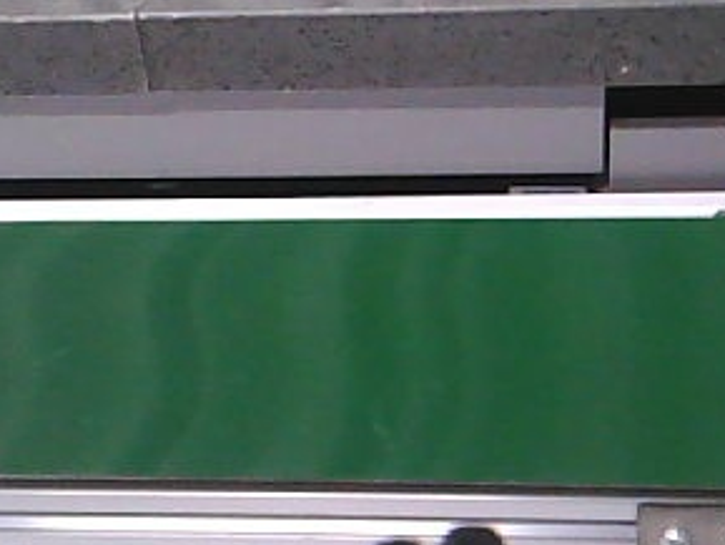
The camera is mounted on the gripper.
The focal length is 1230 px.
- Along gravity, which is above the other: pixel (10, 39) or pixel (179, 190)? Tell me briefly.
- Of pixel (10, 39) and pixel (179, 190), pixel (10, 39) is higher.
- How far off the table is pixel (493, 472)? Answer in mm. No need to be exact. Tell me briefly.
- Measured up from the table, pixel (493, 472) is at 71 mm.
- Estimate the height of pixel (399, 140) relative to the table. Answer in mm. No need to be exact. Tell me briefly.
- Measured up from the table, pixel (399, 140) is at 25 mm.
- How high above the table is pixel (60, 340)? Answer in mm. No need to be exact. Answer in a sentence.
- Relative to the table, the height of pixel (60, 340) is 70 mm.
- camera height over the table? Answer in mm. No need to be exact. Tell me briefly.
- The lens's height over the table is 261 mm.
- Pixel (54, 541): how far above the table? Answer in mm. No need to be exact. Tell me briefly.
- Pixel (54, 541) is 54 mm above the table.
